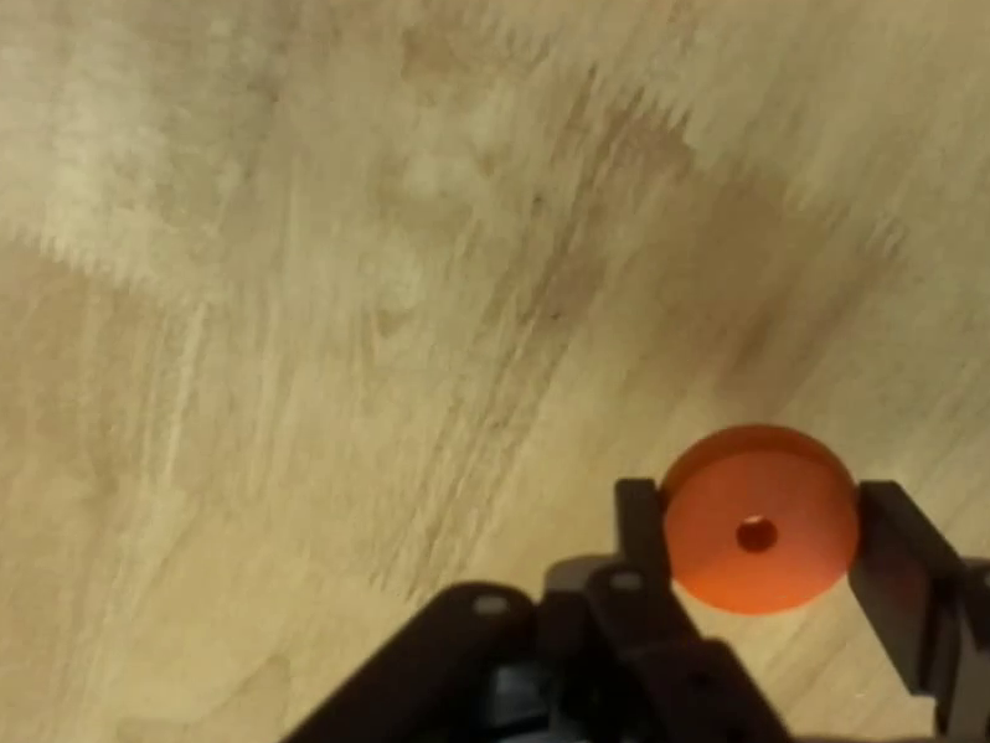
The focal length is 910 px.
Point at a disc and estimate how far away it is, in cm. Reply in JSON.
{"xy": [758, 574], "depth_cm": 16.4}
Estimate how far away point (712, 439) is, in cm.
16.2
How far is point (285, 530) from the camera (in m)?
0.22
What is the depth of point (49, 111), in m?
0.18
